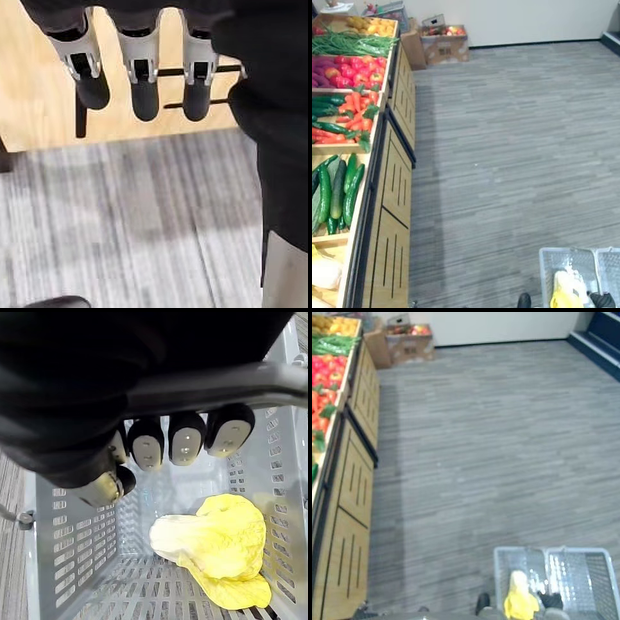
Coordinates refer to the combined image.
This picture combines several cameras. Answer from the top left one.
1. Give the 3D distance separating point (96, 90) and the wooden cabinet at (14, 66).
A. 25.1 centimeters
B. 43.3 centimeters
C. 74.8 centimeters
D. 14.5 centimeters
A.
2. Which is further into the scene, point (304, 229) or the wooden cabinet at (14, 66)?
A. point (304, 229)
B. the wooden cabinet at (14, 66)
B.
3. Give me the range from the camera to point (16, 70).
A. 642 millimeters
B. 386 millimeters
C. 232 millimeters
B.
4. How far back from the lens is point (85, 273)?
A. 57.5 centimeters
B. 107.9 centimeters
A.
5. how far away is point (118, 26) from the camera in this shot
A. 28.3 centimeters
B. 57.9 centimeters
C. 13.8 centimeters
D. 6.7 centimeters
C.
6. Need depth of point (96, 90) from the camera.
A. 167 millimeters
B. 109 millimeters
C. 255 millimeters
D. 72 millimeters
A.
